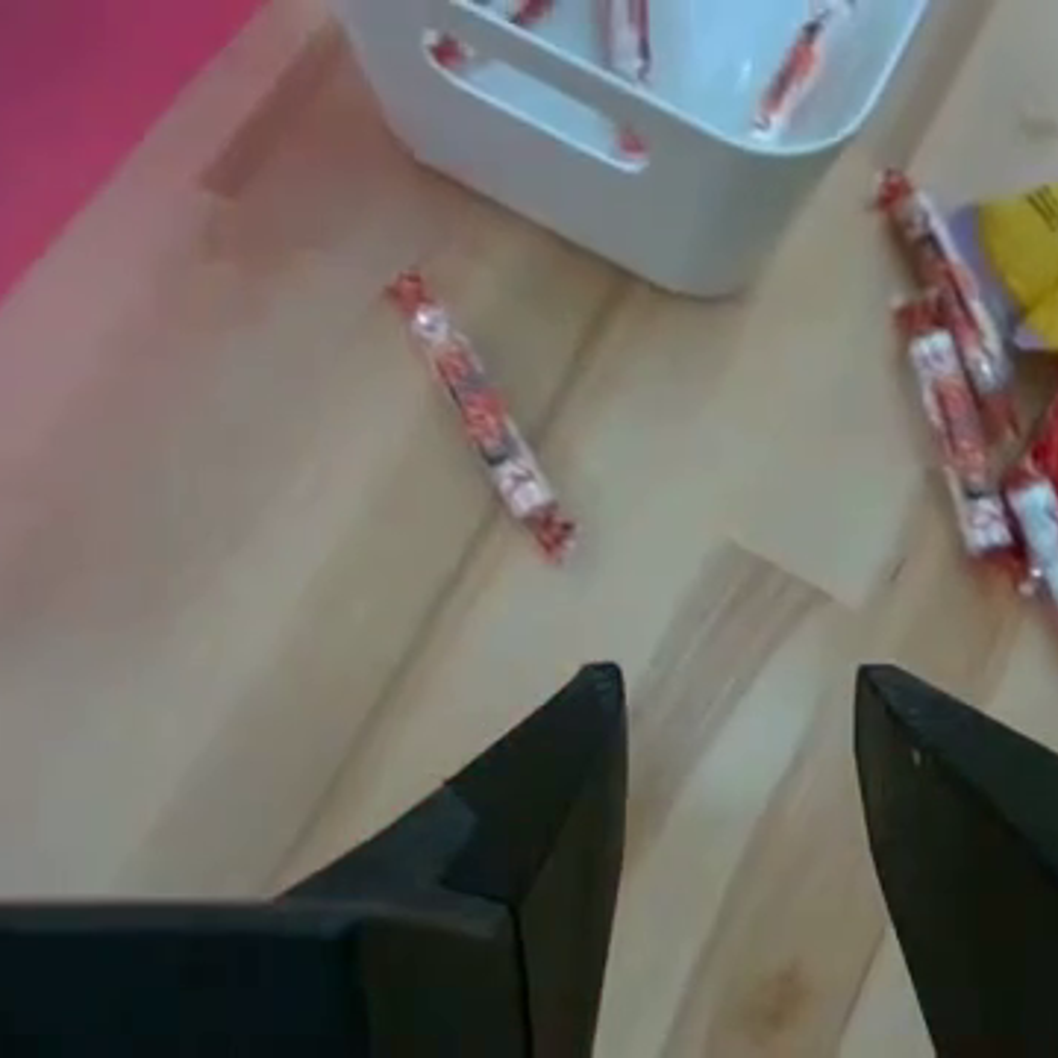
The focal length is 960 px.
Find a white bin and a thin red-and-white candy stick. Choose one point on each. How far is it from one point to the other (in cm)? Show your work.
White bin: at (509, 121), depth: about 22.7 cm
Thin red-and-white candy stick: at (515, 471), depth: about 24.6 cm
Offset across the image: about 8.2 cm
Depth offset = 24.6 - 22.7 = 1.9 cm
Distance = sqrt(offset across the image^2 + depth offset^2) = sqrt(8.2^2 + 1.9^2) = 8.4 cm
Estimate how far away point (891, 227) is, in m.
0.287
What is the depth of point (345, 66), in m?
0.278
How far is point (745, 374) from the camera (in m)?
0.270
